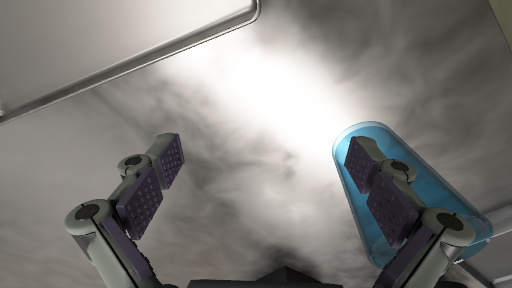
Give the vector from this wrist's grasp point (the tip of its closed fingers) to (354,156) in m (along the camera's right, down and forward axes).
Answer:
(0.053, 0.004, -0.012)

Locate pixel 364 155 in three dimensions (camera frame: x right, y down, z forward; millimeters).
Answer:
(59, 6, 116)

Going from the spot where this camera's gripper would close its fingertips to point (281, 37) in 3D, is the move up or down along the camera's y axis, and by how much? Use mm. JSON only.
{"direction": "up", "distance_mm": 101}

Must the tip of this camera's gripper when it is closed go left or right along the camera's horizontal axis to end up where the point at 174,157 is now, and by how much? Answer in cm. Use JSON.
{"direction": "left", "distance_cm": 5.4}

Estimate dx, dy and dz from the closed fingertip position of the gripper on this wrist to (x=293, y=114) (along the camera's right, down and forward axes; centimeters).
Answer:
(3.8, -3.7, 10.5)

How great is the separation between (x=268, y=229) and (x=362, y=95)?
0.876ft

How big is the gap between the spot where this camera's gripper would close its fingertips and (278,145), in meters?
0.133

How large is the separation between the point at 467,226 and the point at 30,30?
0.331 m

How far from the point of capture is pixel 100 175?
30.6 centimetres

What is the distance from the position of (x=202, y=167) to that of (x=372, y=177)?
8.91 inches

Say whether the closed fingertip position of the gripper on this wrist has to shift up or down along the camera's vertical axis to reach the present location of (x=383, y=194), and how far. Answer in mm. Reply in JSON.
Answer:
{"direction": "down", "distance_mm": 20}

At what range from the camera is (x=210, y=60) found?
8.33 inches

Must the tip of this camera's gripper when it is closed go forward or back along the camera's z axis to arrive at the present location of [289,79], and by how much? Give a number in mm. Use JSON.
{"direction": "forward", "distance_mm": 82}

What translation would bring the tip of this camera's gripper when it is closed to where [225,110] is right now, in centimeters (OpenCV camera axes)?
(-4.0, -4.1, 10.3)

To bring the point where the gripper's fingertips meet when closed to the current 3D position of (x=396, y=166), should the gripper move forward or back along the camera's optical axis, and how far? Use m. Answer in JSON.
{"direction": "back", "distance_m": 0.036}

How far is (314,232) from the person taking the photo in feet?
1.253

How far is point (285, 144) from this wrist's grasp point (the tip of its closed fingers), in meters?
0.134

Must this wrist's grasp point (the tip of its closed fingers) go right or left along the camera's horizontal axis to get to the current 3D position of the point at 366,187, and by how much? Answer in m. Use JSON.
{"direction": "right", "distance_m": 0.055}

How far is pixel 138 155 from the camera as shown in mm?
112

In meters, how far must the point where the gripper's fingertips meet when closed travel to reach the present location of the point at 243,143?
0.132
